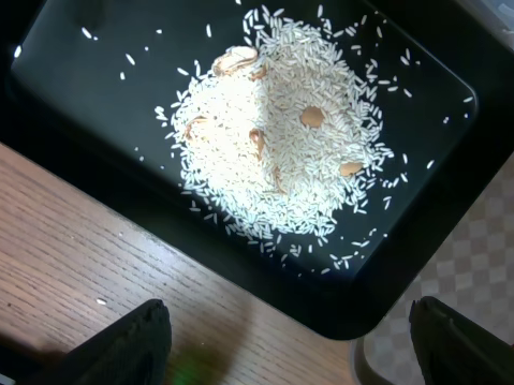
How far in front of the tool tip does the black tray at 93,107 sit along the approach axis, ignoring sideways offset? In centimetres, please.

About 13.7 cm

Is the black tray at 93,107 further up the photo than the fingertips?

Yes

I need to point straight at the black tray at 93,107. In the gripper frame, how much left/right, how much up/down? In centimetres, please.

11.5 cm to the left / 2.7 cm up

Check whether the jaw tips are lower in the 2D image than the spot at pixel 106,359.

No

